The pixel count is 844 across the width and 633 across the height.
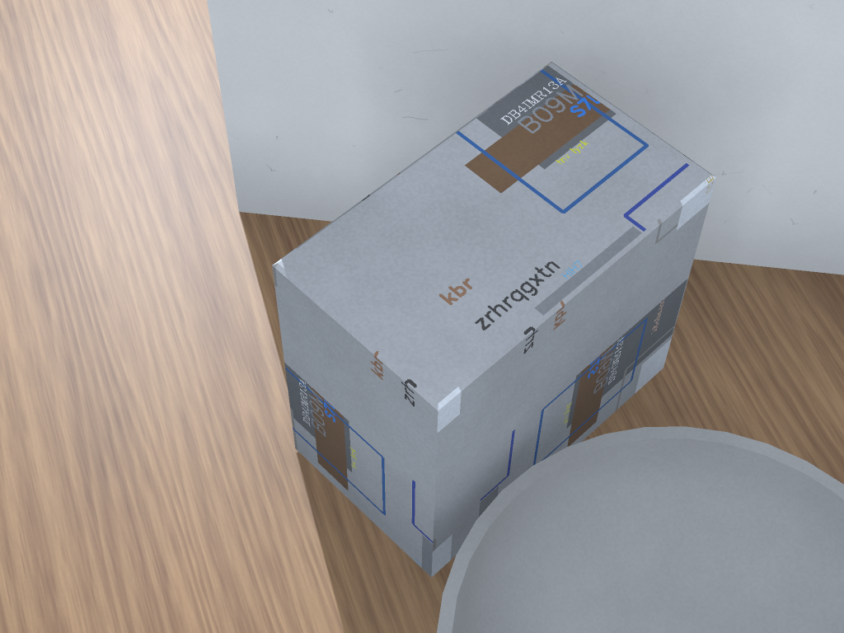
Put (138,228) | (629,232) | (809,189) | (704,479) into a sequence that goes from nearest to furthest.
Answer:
1. (629,232)
2. (704,479)
3. (809,189)
4. (138,228)

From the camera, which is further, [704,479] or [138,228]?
[138,228]

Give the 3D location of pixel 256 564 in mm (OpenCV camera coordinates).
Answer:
(-38, 56, 320)

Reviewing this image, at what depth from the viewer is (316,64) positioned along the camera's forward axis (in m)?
0.33

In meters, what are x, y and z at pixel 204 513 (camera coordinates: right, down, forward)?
(-0.050, 0.046, 0.327)

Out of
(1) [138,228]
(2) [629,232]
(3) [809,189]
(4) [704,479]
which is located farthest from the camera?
(1) [138,228]

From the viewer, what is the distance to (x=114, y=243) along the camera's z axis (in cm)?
37.2

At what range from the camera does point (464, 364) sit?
0.864 ft

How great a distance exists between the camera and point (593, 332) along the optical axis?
0.29m

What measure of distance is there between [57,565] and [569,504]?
0.12m

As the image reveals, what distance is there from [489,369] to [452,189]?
0.141ft

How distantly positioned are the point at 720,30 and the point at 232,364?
0.464 ft

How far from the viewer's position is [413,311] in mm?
270

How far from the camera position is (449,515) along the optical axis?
0.985 feet

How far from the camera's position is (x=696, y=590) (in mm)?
313

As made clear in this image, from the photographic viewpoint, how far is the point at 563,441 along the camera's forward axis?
12.89 inches

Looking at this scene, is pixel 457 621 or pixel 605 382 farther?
pixel 605 382

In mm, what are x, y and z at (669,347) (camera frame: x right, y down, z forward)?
(62, 8, 355)

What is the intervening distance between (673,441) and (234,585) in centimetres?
10.3

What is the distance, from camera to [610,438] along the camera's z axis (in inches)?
12.09

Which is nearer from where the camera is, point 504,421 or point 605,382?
point 504,421

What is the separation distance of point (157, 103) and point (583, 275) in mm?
173

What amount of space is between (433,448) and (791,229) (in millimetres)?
134
